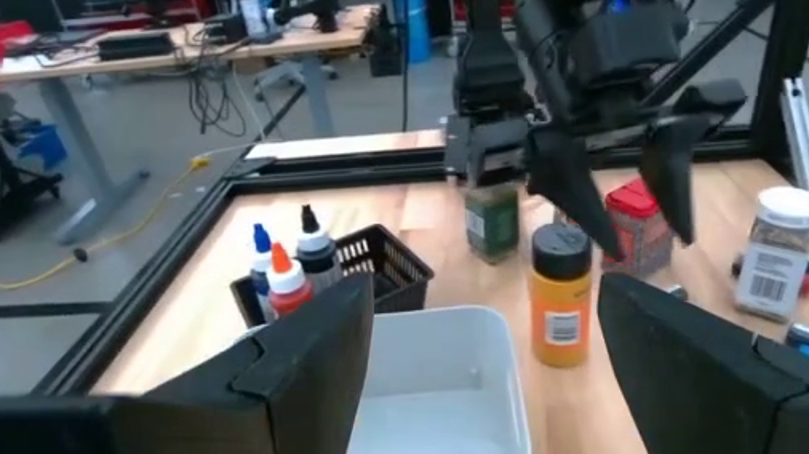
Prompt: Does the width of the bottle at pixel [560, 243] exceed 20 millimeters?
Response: Yes

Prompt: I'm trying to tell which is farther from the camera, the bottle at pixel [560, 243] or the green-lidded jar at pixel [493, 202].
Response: The green-lidded jar

